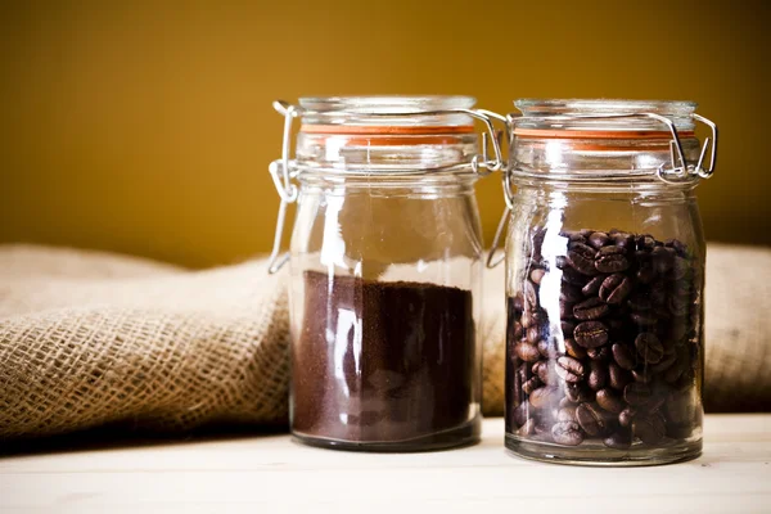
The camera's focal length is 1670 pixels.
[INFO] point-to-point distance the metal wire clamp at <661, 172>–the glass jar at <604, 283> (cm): 4.6
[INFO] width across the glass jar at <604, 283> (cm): 6.8
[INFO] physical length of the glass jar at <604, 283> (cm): 12.6
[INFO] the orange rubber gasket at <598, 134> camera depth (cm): 57.5
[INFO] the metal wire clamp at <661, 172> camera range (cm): 57.9
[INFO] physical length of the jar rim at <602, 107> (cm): 6.3
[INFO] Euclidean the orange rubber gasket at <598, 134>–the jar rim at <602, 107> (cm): 1.0
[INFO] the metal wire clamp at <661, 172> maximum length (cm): 7.6
